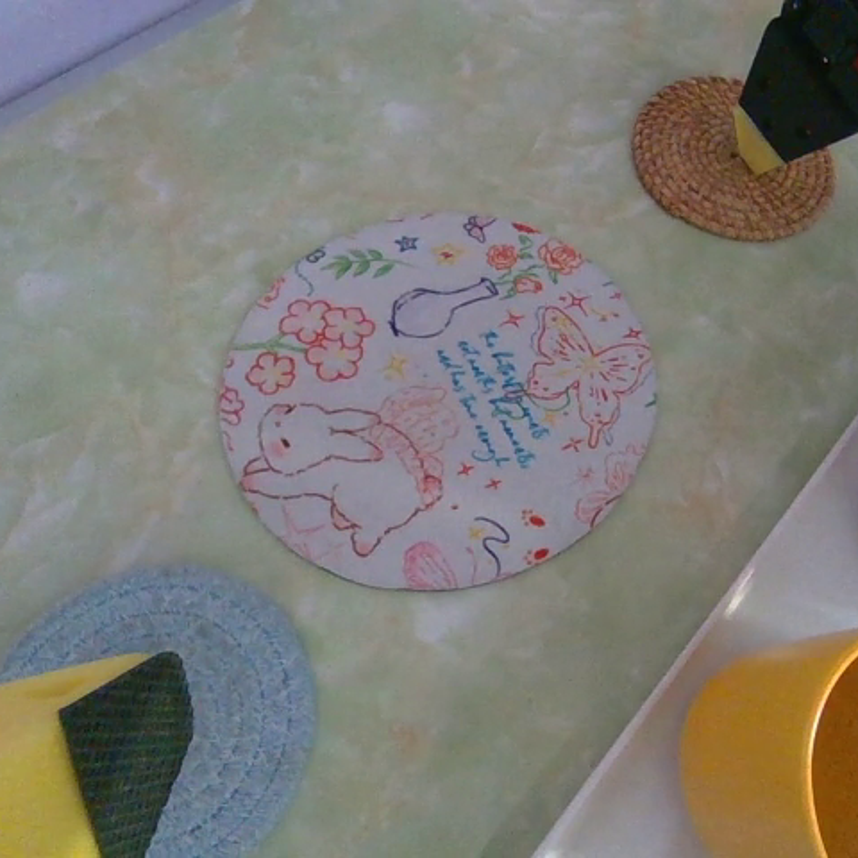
**Compared with the spot now at the image centre, does the blue-grey woven coaster at pixel (215, 662) slip out of the picture earlier or later when the camera turns right?**
Earlier

**If you had to point to where the yellow cup at pixel (774, 735) isn't, would you point left or right of centre?**
Left

**With the gripper at the image centre, which of its sides is more likely to bump the yellow cup at pixel (774, 735), right or left?**
Right

